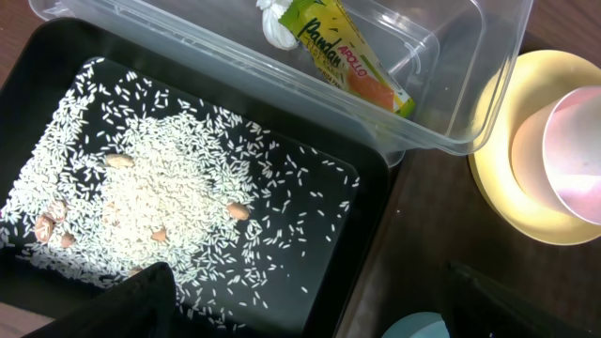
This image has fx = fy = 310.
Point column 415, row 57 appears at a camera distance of 287mm.
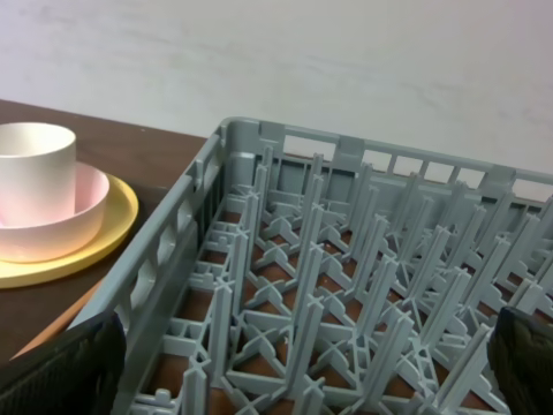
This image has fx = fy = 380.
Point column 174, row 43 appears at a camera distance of 545mm.
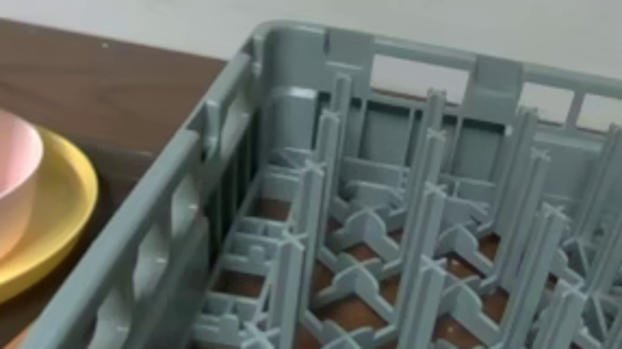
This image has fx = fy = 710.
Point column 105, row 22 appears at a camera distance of 628mm.
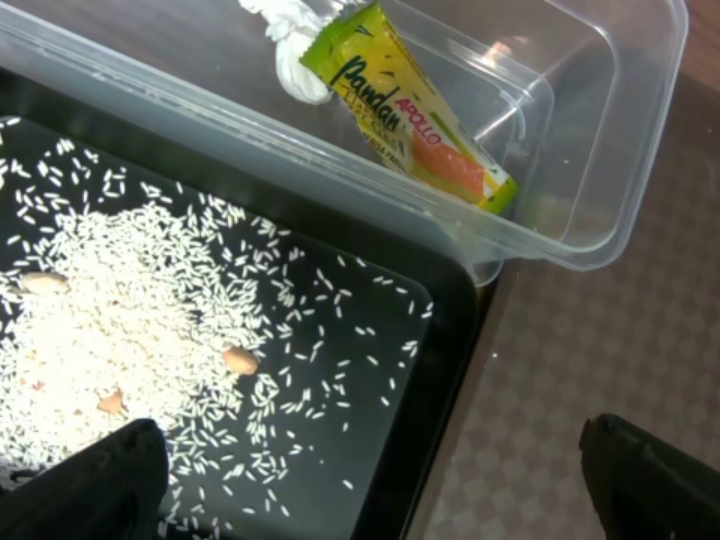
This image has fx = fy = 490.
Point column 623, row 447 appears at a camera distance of 82mm.
